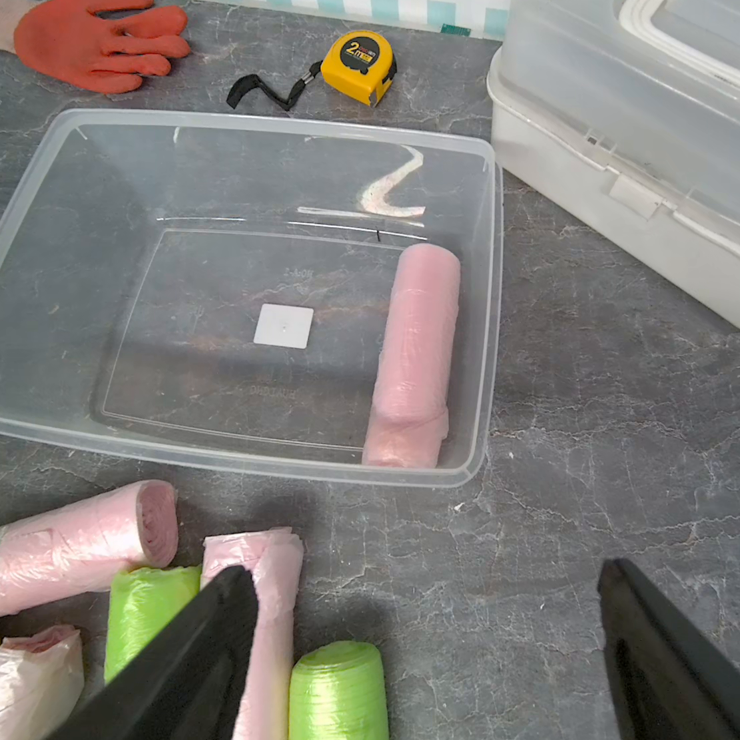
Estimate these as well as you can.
### Are my finger tips less than 20 centimetres off from the storage box at x=181, y=226?
no

### Is the white sticker on the left or right of the gripper as seen in the photo?
left

### Need depth of the pink roll at x=43, y=559 from the camera.
about 25.0 centimetres

### Tell me how far into the scene the white sticker sits, measured from the camera.
about 33.9 centimetres

